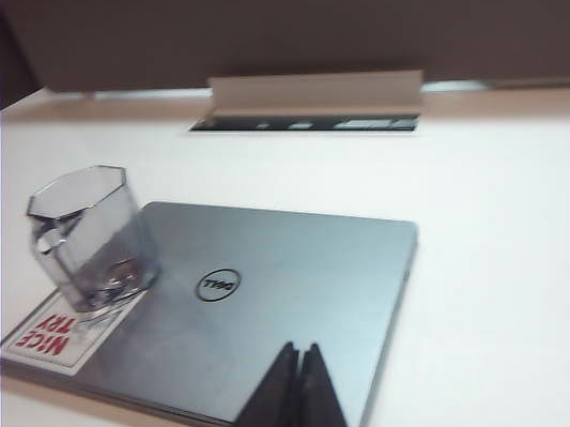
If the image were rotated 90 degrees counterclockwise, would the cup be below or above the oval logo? Below.
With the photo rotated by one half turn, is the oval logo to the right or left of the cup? Left.
